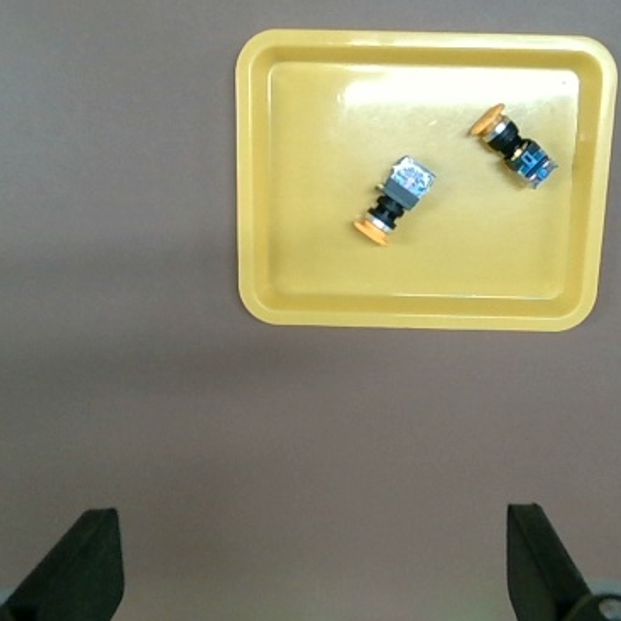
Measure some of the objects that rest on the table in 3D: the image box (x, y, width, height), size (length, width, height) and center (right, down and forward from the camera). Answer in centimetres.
yellow plastic tray: [237, 30, 379, 302], [33.1, 26.1, 2.6], [10.1, -11.5, 59.1] cm

